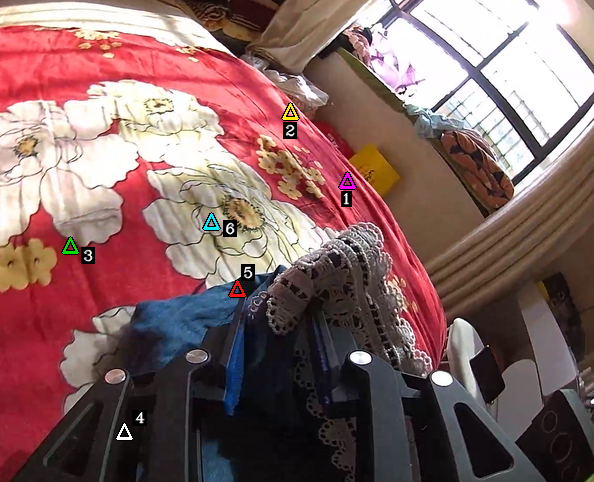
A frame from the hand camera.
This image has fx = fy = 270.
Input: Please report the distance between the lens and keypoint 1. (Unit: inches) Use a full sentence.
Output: From where the picture was taken, keypoint 1 is about 16.4 in away.
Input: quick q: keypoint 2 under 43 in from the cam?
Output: Yes.
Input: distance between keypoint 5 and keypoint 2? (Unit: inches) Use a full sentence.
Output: The direct distance between keypoint 5 and keypoint 2 works out to 16.9 in.
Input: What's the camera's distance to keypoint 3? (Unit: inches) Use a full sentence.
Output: As far as I can tell, keypoint 3 is 4.5 in from the camera.
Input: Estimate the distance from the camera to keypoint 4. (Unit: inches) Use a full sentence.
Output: Keypoint 4 appears at a camera distance of 1.8 in.
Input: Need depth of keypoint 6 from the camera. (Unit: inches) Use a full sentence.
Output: The picture puts keypoint 6 at a depth of 7.9 in.
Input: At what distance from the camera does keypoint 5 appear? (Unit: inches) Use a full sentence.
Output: The estimated depth of keypoint 5 from the camera is 6.2 in.
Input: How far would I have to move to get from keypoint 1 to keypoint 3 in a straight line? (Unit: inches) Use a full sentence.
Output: Going straight from keypoint 1 to keypoint 3 covers 15.0 in.
